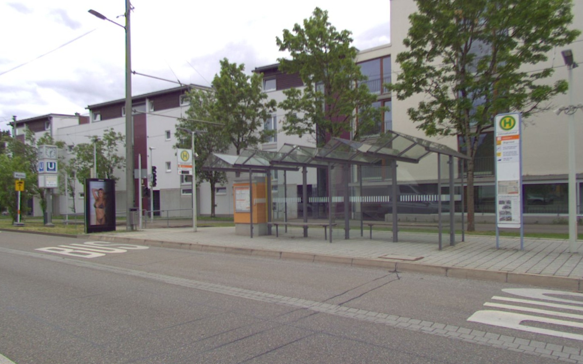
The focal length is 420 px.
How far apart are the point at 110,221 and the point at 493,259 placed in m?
15.7

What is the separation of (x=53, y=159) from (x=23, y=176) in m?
2.20

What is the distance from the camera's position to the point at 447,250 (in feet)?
32.9

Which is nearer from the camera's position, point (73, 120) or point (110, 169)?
point (110, 169)

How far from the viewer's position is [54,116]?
45220mm

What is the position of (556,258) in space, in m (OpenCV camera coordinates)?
(5.19, 1.47, 8.67)

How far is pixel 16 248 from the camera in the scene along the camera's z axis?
14.8 metres

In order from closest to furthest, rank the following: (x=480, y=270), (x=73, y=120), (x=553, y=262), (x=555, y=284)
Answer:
(x=555, y=284)
(x=480, y=270)
(x=553, y=262)
(x=73, y=120)

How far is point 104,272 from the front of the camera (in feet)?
30.1

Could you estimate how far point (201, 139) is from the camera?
99.5 feet

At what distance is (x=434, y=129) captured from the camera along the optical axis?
67.5 ft

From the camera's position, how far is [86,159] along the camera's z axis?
34978 mm

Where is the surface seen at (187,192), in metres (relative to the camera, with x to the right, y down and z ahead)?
(-8.92, 0.90, 35.78)

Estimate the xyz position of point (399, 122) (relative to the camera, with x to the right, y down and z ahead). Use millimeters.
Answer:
(6561, -3536, 26817)

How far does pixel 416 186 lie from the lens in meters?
24.9

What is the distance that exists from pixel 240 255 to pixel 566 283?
23.1ft

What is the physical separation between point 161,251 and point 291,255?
4.39m

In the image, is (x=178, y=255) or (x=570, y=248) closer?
(x=570, y=248)

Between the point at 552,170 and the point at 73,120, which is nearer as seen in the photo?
the point at 552,170

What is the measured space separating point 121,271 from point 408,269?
632cm

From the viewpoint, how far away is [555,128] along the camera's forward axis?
21959 millimetres

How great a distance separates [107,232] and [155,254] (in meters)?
7.94

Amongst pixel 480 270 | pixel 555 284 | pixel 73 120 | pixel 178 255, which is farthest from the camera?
pixel 73 120
